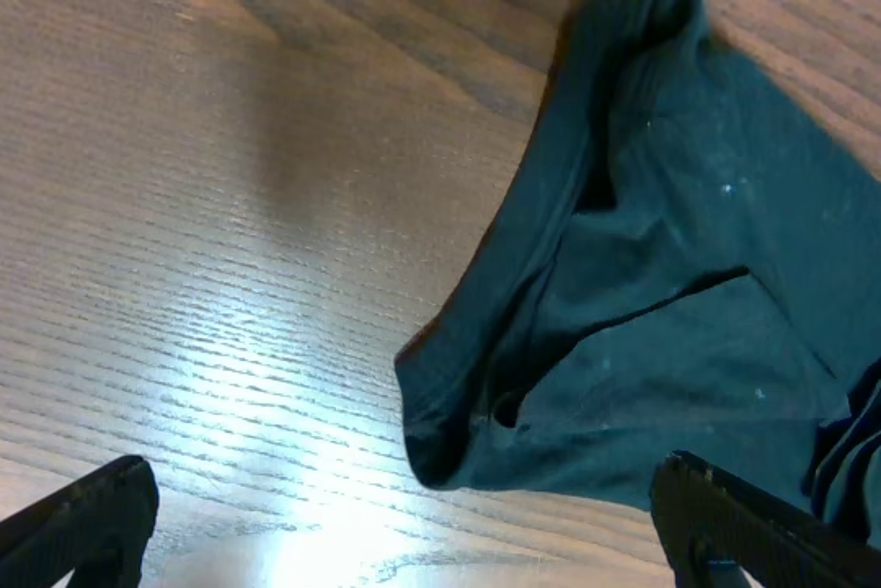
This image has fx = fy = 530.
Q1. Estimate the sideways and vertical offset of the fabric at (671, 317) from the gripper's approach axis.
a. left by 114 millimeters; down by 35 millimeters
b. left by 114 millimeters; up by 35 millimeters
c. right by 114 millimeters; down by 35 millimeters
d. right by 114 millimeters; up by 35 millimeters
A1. c.

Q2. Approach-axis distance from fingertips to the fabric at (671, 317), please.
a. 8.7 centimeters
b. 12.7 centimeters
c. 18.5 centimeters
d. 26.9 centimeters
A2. b.

